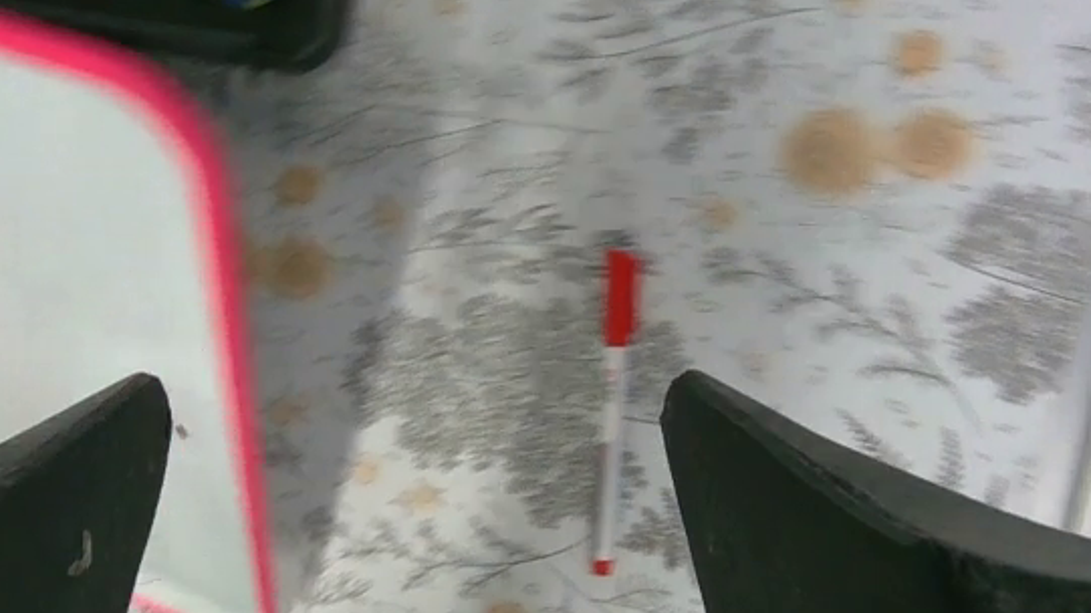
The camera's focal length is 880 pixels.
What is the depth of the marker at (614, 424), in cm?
38.7
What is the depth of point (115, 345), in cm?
23.1
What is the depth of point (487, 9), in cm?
39.6
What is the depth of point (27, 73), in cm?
16.9
